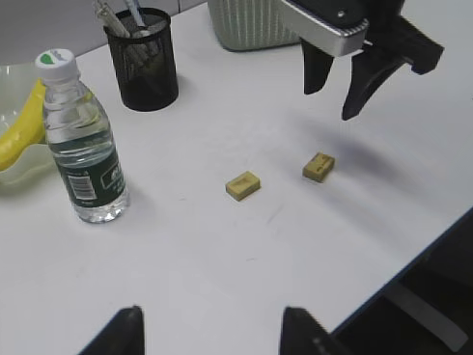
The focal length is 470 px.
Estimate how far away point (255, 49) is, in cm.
70.3
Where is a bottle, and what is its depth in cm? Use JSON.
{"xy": [80, 140], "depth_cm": 41.5}
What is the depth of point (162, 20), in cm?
59.0
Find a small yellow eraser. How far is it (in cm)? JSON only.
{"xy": [245, 183], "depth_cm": 49.4}
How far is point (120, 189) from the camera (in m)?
0.473
